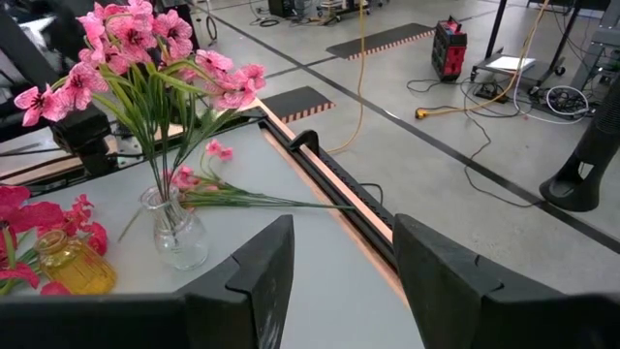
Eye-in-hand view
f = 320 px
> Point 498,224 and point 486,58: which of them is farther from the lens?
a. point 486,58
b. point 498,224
a. point 486,58
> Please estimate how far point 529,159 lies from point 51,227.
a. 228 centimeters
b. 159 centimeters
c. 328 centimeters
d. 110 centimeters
a. 228 centimeters
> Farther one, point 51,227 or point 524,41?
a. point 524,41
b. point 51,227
a. point 524,41
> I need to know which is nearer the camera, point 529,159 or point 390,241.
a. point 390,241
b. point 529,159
a. point 390,241
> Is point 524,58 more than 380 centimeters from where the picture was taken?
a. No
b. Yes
a. No
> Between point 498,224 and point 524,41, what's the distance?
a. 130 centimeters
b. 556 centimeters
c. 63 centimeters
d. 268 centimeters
d. 268 centimeters
